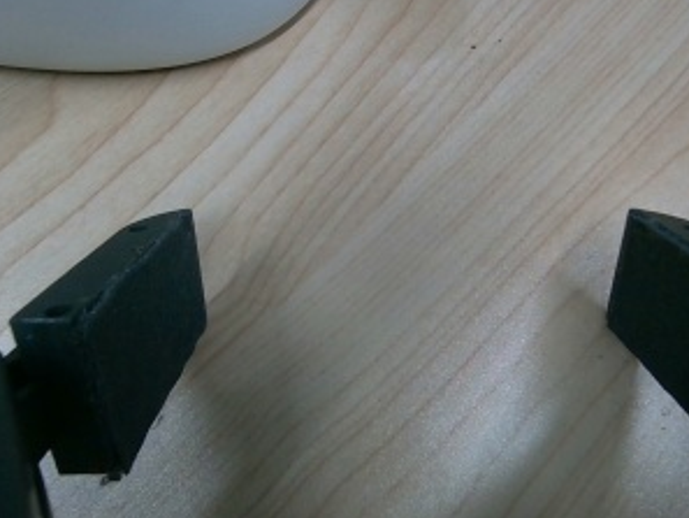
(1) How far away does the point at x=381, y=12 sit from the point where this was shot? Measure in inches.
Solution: It's 5.3 in away.
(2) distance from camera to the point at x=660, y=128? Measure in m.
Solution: Close to 0.116 m.
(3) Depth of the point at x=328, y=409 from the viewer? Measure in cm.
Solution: That's 9.4 cm.
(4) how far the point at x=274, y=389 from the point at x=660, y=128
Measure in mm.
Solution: Looks like 107 mm.
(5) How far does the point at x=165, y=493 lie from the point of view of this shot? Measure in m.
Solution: Somewhere near 0.090 m.
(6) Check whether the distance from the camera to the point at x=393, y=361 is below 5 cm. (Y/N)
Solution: N
